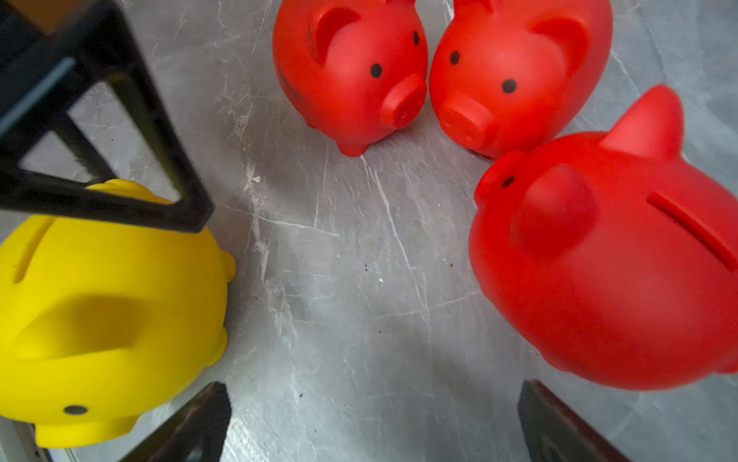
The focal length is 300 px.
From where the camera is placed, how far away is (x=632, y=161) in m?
0.114

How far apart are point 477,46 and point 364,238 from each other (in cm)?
13.5

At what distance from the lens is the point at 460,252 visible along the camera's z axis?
8.31 inches

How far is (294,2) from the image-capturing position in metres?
0.187

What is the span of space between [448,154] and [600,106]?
0.137 meters

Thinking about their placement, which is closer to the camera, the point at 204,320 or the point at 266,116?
the point at 204,320

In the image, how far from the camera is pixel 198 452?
3.27 inches

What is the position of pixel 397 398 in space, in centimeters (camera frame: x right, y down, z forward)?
(1.7, 9.4, 18.0)

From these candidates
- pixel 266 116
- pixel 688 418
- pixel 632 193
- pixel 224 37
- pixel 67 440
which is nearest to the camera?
pixel 632 193

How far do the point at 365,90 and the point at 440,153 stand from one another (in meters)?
0.090

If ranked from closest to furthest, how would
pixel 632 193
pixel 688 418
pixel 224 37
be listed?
pixel 632 193, pixel 688 418, pixel 224 37

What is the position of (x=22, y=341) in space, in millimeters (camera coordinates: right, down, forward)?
(-128, 38, 112)

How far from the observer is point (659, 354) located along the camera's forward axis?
0.338 feet

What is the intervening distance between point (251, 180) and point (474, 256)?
194 millimetres

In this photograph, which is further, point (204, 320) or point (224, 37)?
point (224, 37)

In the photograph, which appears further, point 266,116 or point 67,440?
point 266,116

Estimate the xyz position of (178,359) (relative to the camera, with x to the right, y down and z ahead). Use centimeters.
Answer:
(-9.9, 6.2, 15.5)

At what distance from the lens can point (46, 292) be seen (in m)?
0.121

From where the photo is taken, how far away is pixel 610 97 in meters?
0.251

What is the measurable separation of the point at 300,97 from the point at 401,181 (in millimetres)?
95

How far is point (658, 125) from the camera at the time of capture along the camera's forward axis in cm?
11.2

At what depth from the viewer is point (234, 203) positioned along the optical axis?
249mm

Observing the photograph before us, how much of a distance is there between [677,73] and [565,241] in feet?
0.905
